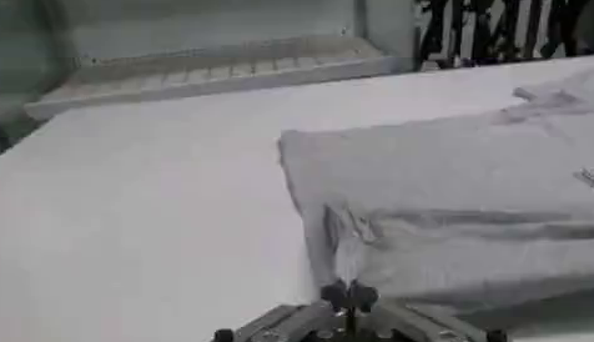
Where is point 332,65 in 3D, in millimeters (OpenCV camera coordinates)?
(91, -265, 1050)

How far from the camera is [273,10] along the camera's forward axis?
1.333m

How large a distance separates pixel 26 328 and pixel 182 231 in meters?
0.126

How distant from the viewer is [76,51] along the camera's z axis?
132.3cm

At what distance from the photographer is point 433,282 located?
0.225 meters

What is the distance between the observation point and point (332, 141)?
468 mm

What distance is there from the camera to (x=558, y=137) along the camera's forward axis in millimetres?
428

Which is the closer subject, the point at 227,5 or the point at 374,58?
the point at 374,58

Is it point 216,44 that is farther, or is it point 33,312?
point 216,44

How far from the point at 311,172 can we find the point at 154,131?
27.9 centimetres

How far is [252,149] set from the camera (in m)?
0.499

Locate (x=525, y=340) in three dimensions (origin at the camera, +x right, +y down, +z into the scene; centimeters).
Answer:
(12.8, 9.4, 21.6)

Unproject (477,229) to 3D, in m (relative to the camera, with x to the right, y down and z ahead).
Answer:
(0.122, 0.039, 0.269)

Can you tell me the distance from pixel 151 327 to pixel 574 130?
18.06 inches

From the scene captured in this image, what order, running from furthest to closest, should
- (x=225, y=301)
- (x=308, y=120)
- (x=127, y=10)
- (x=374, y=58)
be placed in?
(x=127, y=10), (x=374, y=58), (x=308, y=120), (x=225, y=301)

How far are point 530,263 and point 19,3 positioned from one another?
1.340m

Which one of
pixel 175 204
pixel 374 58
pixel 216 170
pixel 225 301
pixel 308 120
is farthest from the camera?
pixel 374 58

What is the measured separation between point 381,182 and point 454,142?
0.118 meters

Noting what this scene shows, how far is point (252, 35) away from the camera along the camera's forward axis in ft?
4.458

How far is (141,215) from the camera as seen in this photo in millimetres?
388

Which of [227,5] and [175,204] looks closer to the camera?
[175,204]

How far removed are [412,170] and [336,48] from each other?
90.6cm

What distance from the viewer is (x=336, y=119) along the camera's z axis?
1.844ft
